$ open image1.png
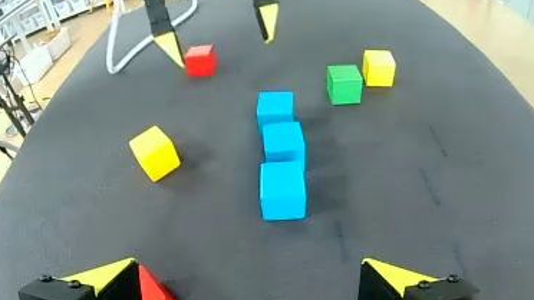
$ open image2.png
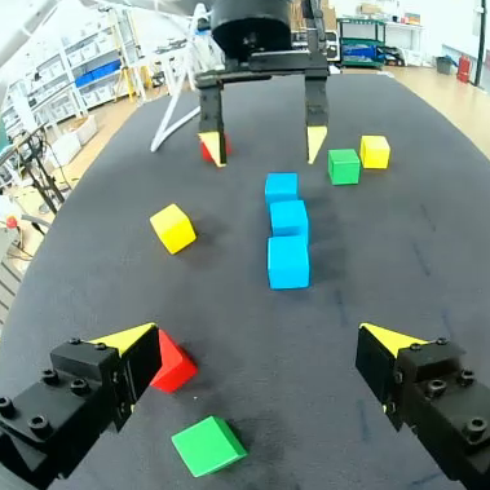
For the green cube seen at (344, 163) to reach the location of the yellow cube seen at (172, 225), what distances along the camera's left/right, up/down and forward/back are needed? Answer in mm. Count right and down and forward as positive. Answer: [-169, 67, -40]
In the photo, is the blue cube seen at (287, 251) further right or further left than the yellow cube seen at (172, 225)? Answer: right
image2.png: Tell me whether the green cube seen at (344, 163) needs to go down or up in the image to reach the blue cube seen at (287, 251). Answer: down
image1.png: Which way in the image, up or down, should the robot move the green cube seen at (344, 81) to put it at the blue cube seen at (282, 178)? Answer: down
